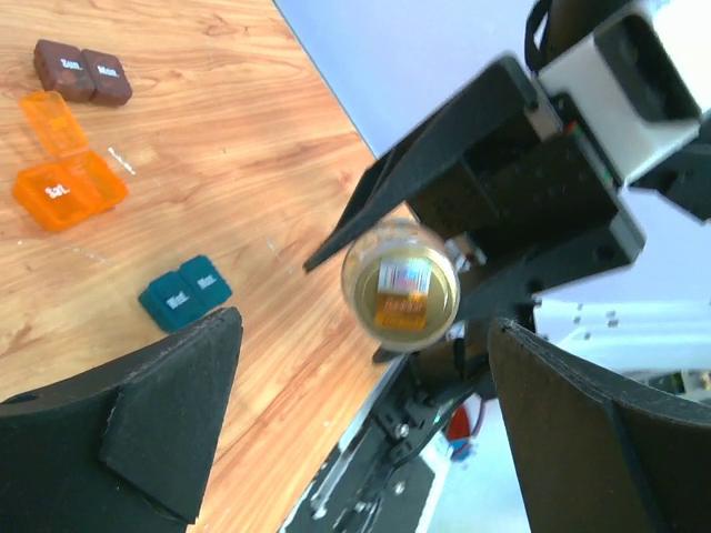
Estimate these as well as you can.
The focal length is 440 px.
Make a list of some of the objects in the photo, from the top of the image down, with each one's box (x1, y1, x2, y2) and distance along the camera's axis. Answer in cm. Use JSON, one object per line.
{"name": "brown block", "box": [33, 40, 94, 102], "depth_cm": 30.9}
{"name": "brown block", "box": [81, 50, 132, 105], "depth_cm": 33.6}
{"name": "orange translucent block", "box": [19, 91, 88, 158], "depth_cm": 28.1}
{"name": "orange translucent block", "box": [61, 151, 128, 212], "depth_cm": 29.7}
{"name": "orange translucent block", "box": [12, 163, 96, 231], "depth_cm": 26.9}

